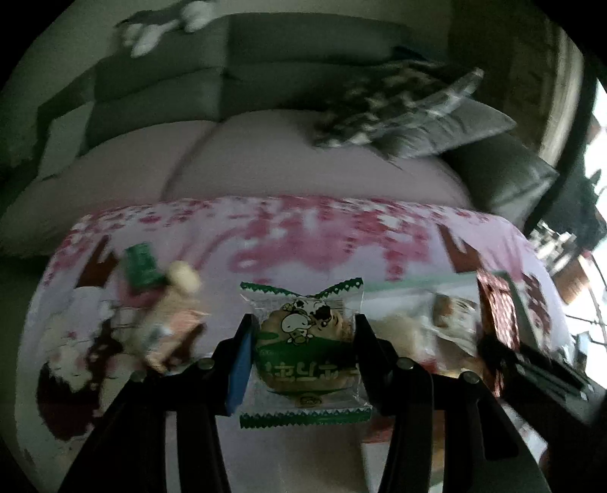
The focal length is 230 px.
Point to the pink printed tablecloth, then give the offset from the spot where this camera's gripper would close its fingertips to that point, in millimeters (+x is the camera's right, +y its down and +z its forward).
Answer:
(304, 235), offset (2, -70, 191)

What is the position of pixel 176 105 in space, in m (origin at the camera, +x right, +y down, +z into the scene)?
(-0.501, -0.618, 0.671)

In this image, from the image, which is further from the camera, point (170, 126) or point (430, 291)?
point (170, 126)

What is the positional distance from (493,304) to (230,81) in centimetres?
99.0

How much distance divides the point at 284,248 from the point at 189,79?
0.88 meters

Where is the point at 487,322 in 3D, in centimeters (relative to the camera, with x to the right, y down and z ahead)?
(14.4, 4.8, 13.5)

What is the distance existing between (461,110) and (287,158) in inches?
17.83

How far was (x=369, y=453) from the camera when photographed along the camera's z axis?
15.8 cm

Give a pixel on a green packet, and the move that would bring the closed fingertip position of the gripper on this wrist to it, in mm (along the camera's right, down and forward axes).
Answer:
[141, 266], offset (-210, -28, 122)

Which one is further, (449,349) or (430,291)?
(430,291)

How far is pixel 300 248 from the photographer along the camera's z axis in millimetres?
308

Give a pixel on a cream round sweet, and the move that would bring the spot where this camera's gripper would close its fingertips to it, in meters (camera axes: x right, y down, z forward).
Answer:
(184, 275), offset (-0.138, -0.018, 0.118)

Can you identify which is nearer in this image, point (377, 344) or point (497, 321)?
point (377, 344)

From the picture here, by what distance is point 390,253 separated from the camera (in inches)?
12.14

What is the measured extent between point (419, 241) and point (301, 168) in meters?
0.26

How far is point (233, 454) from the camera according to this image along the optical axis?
156mm

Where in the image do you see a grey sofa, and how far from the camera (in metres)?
(265,159), 0.449 metres

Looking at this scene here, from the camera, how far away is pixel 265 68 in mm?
633

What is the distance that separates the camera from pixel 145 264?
255 mm

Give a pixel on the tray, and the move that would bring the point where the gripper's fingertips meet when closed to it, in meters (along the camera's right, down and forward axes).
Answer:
(417, 283), offset (0.137, -0.009, 0.122)

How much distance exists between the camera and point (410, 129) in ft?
1.39

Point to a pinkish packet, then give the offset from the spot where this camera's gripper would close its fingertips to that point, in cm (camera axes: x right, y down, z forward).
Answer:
(167, 333), offset (-13.4, 3.8, 6.6)

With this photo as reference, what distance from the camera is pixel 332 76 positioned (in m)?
0.65
